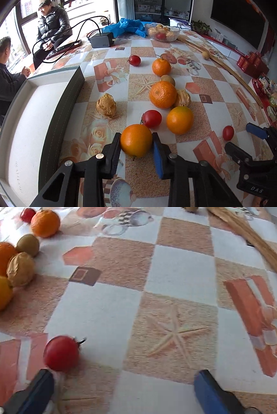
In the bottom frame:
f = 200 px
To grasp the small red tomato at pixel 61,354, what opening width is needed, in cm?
2.3 centimeters

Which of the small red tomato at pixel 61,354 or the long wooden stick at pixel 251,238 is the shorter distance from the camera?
The small red tomato

